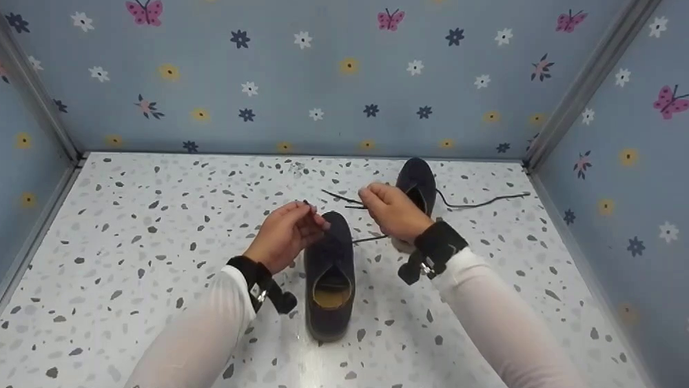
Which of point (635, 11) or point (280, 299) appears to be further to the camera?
point (635, 11)

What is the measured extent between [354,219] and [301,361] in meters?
0.32

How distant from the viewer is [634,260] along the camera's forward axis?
751 millimetres

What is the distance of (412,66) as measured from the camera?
0.80 metres

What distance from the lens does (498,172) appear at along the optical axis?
970 millimetres

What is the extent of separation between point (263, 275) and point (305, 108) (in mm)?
452

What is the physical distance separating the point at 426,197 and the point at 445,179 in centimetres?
17.4

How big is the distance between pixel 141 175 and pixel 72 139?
0.662ft

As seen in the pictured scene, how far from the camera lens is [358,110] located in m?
0.87

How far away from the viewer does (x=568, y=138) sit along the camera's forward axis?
927 mm

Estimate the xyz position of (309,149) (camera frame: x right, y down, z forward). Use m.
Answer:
(-0.092, -0.116, 0.940)

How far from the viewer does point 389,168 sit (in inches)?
36.52

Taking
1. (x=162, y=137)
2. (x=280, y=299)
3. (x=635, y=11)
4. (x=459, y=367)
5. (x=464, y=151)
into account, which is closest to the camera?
(x=280, y=299)

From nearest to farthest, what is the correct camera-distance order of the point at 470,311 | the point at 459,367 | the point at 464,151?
the point at 470,311, the point at 459,367, the point at 464,151

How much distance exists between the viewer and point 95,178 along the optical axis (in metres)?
0.81

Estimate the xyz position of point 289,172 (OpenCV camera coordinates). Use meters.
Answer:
(-0.136, -0.052, 0.883)

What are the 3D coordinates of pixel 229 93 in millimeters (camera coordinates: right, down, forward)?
(-258, -227, 804)

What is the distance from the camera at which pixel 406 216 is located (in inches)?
21.55

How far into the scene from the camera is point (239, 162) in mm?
886

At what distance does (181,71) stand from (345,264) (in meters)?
0.53

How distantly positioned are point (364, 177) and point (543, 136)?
490 mm

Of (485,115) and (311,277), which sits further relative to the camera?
(485,115)

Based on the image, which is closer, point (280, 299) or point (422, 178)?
point (280, 299)
